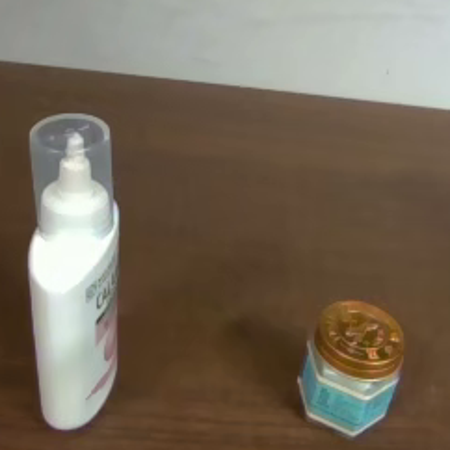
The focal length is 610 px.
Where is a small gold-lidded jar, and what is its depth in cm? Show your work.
Pixel: (348, 378)
Opposite edges: (331, 426), (371, 306)
Size in the image = sqrt((371 - 331)**2 + (426 - 306)**2) = 126 px
Real size ~ 5.9 cm
Distance from the camera = focal length * real size / size in the image = 610 * 5.9 / 126 = 28.6 cm
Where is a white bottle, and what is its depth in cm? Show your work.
Pixel: (75, 238)
Opposite edges: (30, 271), (115, 273)
Size in the image = sqrt((115 - 30)**2 + (273 - 271)**2) = 85 px
Real size ~ 3.4 cm
Distance from the camera = focal length * real size / size in the image = 610 * 3.4 / 85 = 24.4 cm
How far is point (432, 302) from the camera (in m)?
0.368
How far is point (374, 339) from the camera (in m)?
0.267
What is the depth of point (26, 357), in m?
0.303
